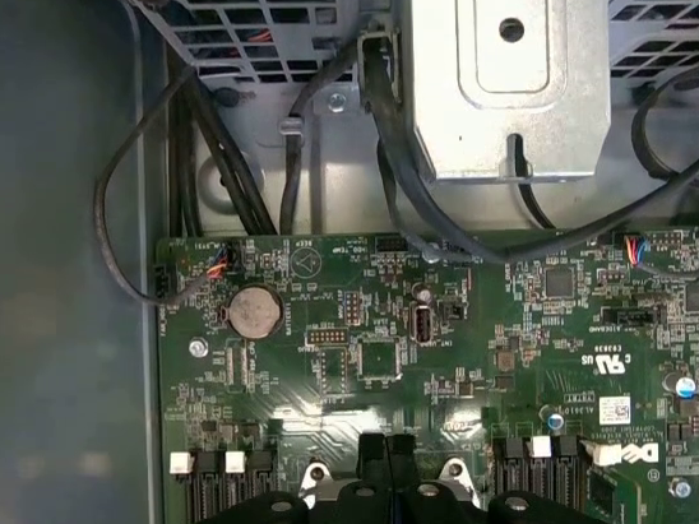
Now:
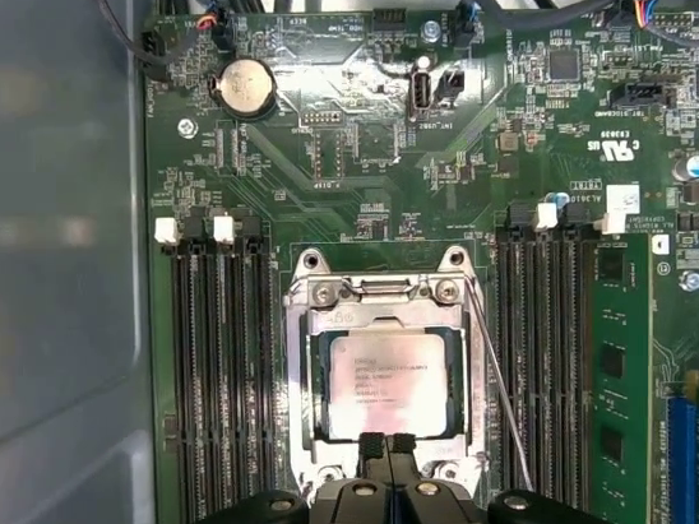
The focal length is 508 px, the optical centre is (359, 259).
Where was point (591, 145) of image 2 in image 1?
[584, 360]
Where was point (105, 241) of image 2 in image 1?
[123, 486]
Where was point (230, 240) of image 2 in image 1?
[240, 470]
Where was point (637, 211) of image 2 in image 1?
[628, 421]
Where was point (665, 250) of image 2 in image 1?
[654, 458]
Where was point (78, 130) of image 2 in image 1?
[98, 404]
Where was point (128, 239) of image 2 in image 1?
[144, 463]
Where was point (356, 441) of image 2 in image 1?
out of view
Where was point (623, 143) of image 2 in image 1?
[615, 357]
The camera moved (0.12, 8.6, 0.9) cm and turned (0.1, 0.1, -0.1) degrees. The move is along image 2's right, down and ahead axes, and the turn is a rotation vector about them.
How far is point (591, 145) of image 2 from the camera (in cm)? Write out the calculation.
Same point in image 1: (584, 360)
Lens distortion: small
Corrected for the turn = (584, 360) rotated by (-0.1, -0.1, 0.1) degrees = (583, 361)
Parallax in y = 361 - 145 = 216 px
Pixels from centre = 361 - 259 = 102 px
Depth = (focal length × move down - pixels from centre × move ahead) / parallax = (508 × 8.6 - 102 × 0.9) / 216 = (4368.8 - 91.8) / 216 = 4277 / 216 = 19.8 cm
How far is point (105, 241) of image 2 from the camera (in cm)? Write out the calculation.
Same point in image 1: (123, 486)
Lens distortion: small
Corrected for the turn = (123, 486) rotated by (-0.1, -0.1, 0.1) degrees = (121, 487)
Parallax in y = 487 - 241 = 246 px
Pixels from centre = 487 - 259 = 228 px
Depth = (focal length × move down - pixels from centre × move ahead) / parallax = (508 × 8.6 - 228 × 0.9) / 246 = (4368.8 - 205.2) / 246 = 4163.6 / 246 = 16.9 cm
